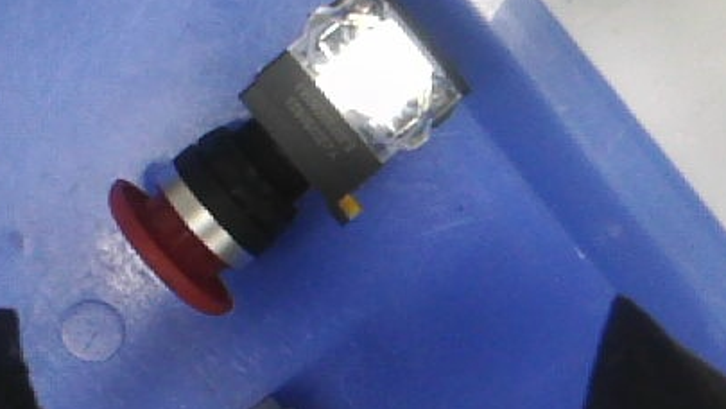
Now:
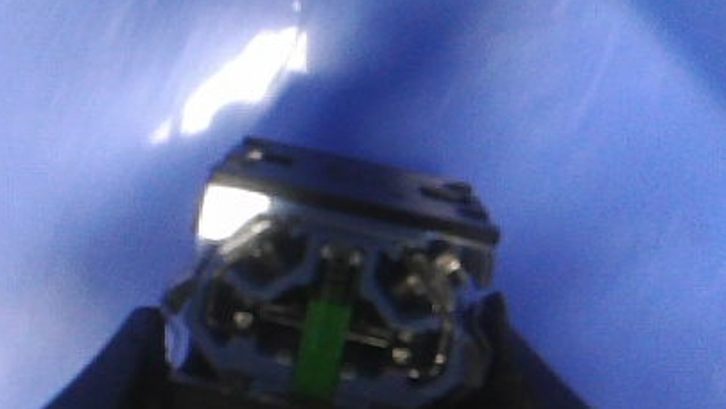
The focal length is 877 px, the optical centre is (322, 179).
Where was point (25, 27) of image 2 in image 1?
out of view
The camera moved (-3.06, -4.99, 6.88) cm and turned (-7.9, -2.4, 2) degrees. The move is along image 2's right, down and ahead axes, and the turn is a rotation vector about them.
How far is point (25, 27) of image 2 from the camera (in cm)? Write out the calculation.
Match in image 1: out of view, so can't triangulate
Depth by eye ≈ 14.3 cm
